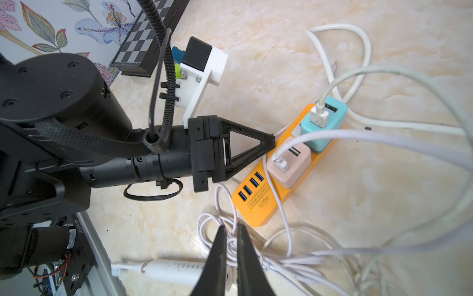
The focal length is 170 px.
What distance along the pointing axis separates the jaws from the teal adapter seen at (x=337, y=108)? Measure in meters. Ignoring sideways offset, the teal adapter seen at (x=337, y=108) is ahead of the fingertips along the tool axis by 0.089 meters.
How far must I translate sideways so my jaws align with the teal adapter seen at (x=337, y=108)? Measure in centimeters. To line the gripper up with the teal adapter seen at (x=337, y=108), it needs to move 9.8 centimeters right.
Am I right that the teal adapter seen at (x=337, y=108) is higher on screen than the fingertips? Yes.
